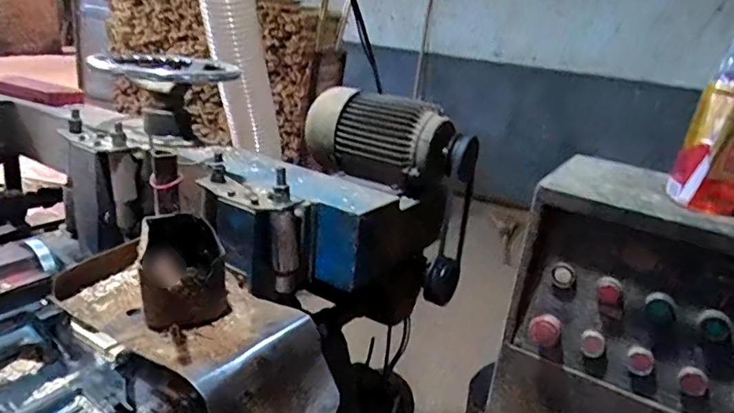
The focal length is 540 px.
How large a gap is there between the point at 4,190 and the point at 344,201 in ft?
3.452

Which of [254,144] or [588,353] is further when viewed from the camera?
[254,144]

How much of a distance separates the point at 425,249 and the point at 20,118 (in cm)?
99.5

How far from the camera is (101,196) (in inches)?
40.31

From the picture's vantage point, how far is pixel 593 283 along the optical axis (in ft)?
2.127

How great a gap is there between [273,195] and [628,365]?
53.5cm

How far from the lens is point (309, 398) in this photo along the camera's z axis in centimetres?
78.5

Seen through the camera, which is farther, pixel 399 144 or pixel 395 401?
pixel 395 401

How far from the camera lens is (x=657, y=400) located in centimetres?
62.7

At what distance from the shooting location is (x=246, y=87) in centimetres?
136.3

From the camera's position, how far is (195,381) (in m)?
0.654

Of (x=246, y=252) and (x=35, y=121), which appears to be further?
(x=35, y=121)

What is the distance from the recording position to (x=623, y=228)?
609mm

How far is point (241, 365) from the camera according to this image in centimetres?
68.4

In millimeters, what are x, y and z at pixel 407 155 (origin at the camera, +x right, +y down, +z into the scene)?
(74, -95, 1000)

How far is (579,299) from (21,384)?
34.19 inches

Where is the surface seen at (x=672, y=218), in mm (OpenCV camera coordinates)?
(327, 13, 580)

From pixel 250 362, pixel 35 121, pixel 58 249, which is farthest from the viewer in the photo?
pixel 35 121

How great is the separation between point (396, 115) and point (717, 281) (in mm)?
610

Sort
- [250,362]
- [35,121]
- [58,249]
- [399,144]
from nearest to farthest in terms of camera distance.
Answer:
[250,362]
[399,144]
[58,249]
[35,121]

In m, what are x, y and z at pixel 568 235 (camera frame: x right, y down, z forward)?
(0.241, 0.034, 0.648)

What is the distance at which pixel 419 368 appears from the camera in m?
2.092

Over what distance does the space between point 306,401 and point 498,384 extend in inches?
10.80
